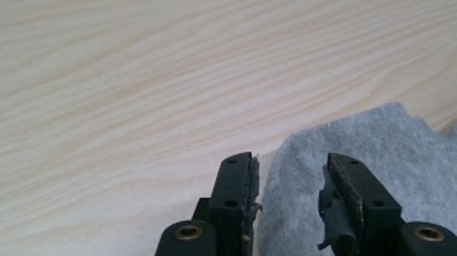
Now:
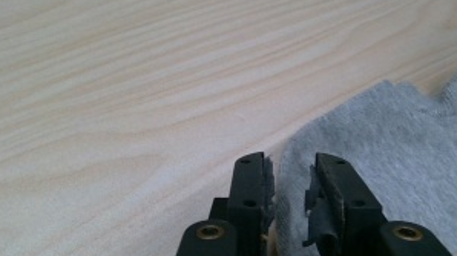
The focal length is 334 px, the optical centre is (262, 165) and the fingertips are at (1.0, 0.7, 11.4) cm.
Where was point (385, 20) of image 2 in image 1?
[418, 65]
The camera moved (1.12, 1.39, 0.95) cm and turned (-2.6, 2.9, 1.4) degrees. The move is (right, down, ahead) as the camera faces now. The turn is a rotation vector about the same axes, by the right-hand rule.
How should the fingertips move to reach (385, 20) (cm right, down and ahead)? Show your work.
Match in image 1: (418, 65)
Lens distortion: small
Without the rotation = (418, 65) rotated by (2.6, -2.9, -1.4) degrees = (397, 47)
Shift in y = 47 - 20 = 27 px
Pixels from centre = 47 - 165 = -118 px
Depth = (focal length · move down - pixels from centre · move ahead) / shift = (334 · 1.39 - (-118) · 0.95) / 27 = (464.26 - (-112.1)) / 27 = 576.36 / 27 = 21.3 cm
Right of the camera = (x - centre x) · depth / focal length = (385 - 262) · 21.3 / 334 = 7.8 cm
Down from the camera = (y - centre y) · depth / focal length = (20 - 165) · 21.3 / 334 = -9.2 cm
From the fingertips = (right, down, depth) - fingertips = (7.8, -9.2, 21.3) - (1.0, 0.7, 11.4) = (6.8, -9.9, 9.9) cm
Between the fingers? no
